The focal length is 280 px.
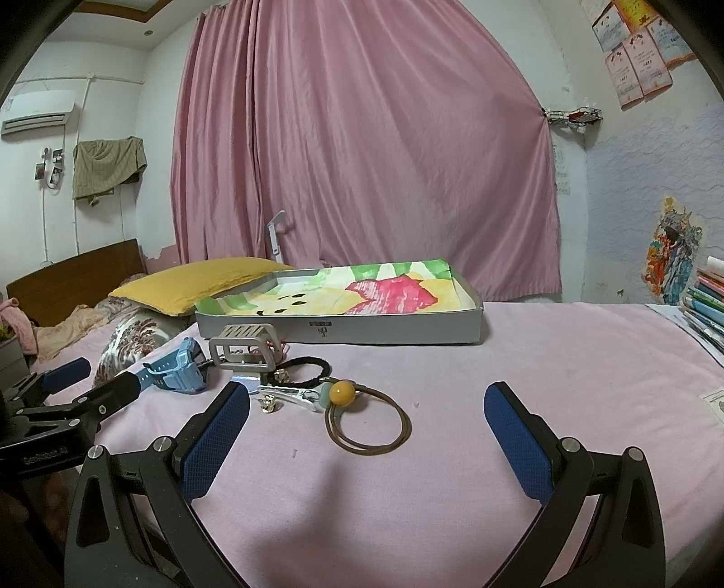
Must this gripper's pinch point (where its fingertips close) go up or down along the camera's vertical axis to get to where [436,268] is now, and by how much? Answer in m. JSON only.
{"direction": "up", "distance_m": 0.100}

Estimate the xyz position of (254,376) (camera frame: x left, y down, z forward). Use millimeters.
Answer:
(94, 61, 221)

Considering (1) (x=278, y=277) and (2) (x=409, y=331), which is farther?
(1) (x=278, y=277)

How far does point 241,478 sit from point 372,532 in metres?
0.082

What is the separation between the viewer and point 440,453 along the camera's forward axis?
0.146 meters

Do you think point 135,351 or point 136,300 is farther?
point 136,300

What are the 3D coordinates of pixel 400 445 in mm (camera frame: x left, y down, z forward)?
(-22, 87, 156)

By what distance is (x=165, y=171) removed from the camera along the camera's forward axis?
1648 mm

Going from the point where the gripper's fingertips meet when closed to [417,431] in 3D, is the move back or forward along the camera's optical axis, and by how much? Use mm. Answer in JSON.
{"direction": "forward", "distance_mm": 37}

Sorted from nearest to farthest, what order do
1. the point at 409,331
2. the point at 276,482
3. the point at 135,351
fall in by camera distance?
the point at 276,482 < the point at 409,331 < the point at 135,351

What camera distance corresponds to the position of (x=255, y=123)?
4.223 ft

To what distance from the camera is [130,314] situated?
64.2 cm

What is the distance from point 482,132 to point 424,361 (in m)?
1.297

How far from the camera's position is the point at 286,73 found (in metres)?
1.169

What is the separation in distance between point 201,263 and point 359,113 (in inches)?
41.28

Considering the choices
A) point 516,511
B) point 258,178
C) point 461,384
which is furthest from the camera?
point 258,178

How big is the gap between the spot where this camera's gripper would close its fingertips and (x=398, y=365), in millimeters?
122

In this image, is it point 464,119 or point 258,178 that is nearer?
point 464,119

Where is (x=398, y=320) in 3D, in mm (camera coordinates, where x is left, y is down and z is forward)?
(-33, 14, 263)

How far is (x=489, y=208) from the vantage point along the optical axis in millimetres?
1185

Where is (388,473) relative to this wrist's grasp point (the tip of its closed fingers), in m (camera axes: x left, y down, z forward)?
(-0.013, 0.059, 0.007)

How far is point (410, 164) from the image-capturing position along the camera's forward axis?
1.205 metres

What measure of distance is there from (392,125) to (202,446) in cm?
142.9

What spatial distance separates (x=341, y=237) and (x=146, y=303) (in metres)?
1.067

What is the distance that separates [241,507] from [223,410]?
0.258 feet

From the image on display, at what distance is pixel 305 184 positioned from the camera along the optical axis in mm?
1402

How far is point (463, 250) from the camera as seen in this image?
4.253 ft
